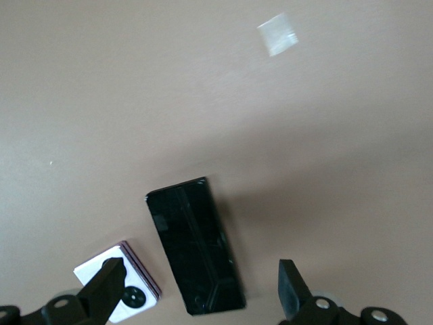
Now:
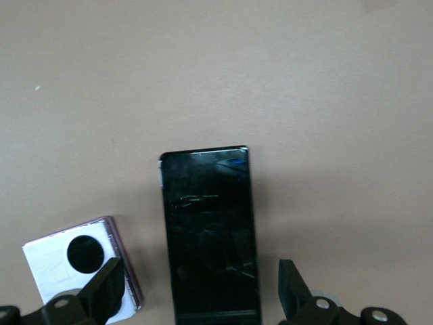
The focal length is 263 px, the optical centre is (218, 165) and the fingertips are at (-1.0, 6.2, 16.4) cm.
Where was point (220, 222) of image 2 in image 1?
[198, 235]
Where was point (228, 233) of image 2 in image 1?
[206, 241]
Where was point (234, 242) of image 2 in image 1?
[211, 247]
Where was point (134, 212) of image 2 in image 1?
[141, 235]
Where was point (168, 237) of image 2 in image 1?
[165, 250]
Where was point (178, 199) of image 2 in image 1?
[165, 224]
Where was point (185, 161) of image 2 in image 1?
[163, 197]
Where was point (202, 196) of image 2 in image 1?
[181, 219]
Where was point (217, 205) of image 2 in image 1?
[193, 224]
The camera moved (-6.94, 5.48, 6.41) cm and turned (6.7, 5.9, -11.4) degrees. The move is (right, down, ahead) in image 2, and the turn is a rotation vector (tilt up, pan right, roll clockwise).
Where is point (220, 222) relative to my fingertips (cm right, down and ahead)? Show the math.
Same point in image 1: (198, 235)
Lens distortion: small
Without the rotation = (198, 235) rotated by (-6.7, -5.9, 11.4) degrees = (152, 262)
Disparity in x = 152 - 220 = -68 px
Pixels from centre = 152 - 218 = -66 px
Depth = (focal length * move right - pixels from centre * move ahead) / disparity = (263 * (-6.94) - (-66) * 6.41) / (-68) = (-1825.22 - (-423.06)) / (-68) = -1402.16 / (-68) = 20.6 cm
Right of the camera = (x - centre x) * depth / focal length = (220 - 218) * 20.6 / 263 = 0.2 cm
Down from the camera = (y - centre y) * depth / focal length = (222 - 165) * 20.6 / 263 = 4.5 cm
Offset = (right, down, depth) - fingertips = (0.2, 4.5, 20.6) - (-1.0, 6.2, 16.4) = (1.2, -1.7, 4.2) cm
Would closing now pinch that exact spot? no
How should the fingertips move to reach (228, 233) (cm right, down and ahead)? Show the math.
Same point in image 1: (206, 241)
Lens distortion: small
Without the rotation = (206, 241) rotated by (-6.7, -5.9, 11.4) degrees = (159, 270)
Disparity in x = 159 - 228 = -69 px
Pixels from centre = 159 - 218 = -59 px
Depth = (focal length * move right - pixels from centre * move ahead) / disparity = (263 * (-6.94) - (-59) * 6.41) / (-69) = (-1825.22 - (-378.19)) / (-69) = -1447.03 / (-69) = 21.0 cm
Right of the camera = (x - centre x) * depth / focal length = (228 - 218) * 21.0 / 263 = 0.8 cm
Down from the camera = (y - centre y) * depth / focal length = (233 - 165) * 21.0 / 263 = 5.4 cm
Offset = (right, down, depth) - fingertips = (0.8, 5.4, 21.0) - (-1.0, 6.2, 16.4) = (1.8, -0.8, 4.6) cm
Would closing now pinch that exact spot? no
